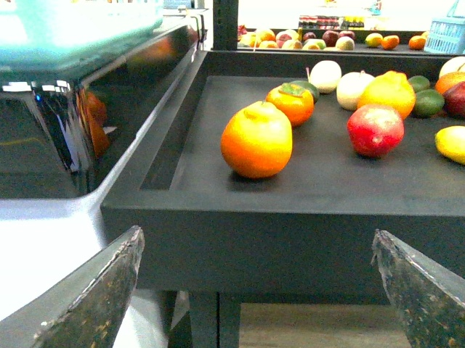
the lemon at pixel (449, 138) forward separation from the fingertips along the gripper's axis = 31.1 cm
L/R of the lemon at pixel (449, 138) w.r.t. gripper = Right
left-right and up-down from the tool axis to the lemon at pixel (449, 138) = Right by 30.7 cm / down by 9.0 cm
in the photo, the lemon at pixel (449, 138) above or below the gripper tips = Above
